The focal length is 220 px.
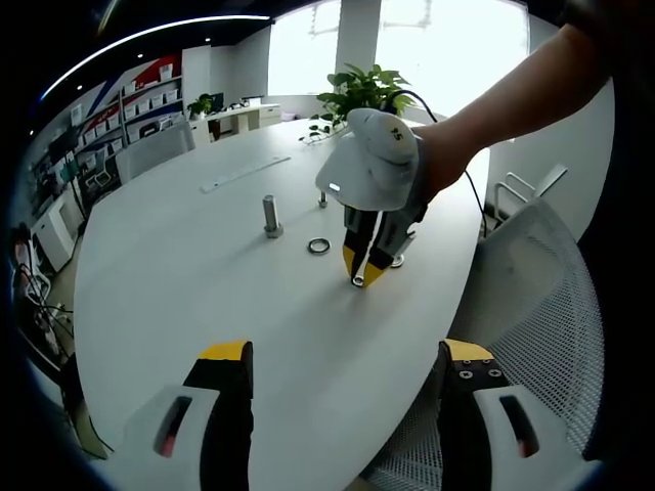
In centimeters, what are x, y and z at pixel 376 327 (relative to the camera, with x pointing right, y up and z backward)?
(4.1, -8.7, -23.1)

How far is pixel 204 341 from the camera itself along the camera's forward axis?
196 mm

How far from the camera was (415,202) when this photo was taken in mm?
181

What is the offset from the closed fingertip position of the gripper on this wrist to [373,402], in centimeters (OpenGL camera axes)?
(2.8, -8.6, -5.2)

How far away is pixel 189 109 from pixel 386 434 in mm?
3145

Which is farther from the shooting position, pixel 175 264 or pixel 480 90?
pixel 480 90

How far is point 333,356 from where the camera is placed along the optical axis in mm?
203

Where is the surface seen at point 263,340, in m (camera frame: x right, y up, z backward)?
(-0.082, -0.097, -0.210)

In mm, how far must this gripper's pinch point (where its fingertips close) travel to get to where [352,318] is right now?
125

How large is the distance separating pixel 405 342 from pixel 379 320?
0.040 metres

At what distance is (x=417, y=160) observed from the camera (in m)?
0.140

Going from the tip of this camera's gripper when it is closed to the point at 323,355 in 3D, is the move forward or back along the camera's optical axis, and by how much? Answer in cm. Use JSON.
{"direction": "forward", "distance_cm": 8.8}

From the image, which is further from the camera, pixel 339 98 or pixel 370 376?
pixel 339 98

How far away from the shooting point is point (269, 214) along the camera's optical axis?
31.2 centimetres

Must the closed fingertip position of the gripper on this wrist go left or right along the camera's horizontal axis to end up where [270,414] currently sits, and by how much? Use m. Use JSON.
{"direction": "left", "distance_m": 0.067}

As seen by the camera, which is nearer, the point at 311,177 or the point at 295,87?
the point at 311,177

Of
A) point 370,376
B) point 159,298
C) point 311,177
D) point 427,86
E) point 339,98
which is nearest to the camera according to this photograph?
point 370,376

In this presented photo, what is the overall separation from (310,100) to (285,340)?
327.9cm

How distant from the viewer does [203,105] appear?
5.745 feet

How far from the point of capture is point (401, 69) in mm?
1718

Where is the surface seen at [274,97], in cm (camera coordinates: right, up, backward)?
(-105.8, 249.6, -278.5)

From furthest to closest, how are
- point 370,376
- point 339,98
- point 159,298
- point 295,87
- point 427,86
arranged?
1. point 295,87
2. point 427,86
3. point 339,98
4. point 159,298
5. point 370,376

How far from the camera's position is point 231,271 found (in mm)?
277

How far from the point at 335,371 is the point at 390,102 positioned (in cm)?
25.0

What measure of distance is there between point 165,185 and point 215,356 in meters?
0.694

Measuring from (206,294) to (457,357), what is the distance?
284 mm

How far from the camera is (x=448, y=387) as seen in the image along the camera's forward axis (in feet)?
0.233
